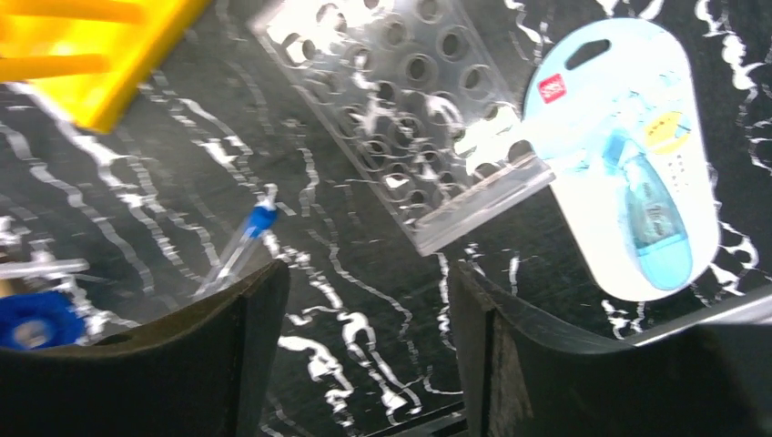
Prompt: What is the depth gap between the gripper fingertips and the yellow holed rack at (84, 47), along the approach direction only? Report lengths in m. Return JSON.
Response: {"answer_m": 0.104}

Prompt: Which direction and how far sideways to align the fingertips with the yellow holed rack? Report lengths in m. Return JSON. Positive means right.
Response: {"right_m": -0.136}

